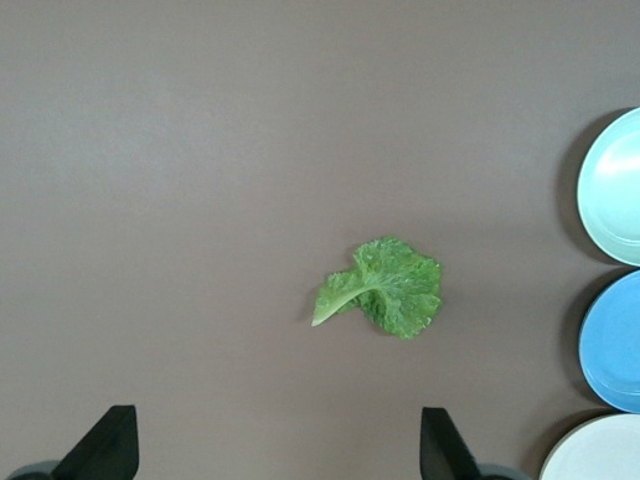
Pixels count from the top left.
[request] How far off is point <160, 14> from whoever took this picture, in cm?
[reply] about 56.6 cm
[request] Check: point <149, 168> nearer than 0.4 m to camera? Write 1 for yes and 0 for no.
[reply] 0
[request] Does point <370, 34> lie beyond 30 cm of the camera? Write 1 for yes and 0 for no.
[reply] 1
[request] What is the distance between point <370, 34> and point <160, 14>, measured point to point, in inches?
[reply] about 9.8 in
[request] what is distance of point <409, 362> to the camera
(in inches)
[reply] about 24.9 in
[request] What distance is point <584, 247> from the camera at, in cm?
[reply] about 62.2 cm
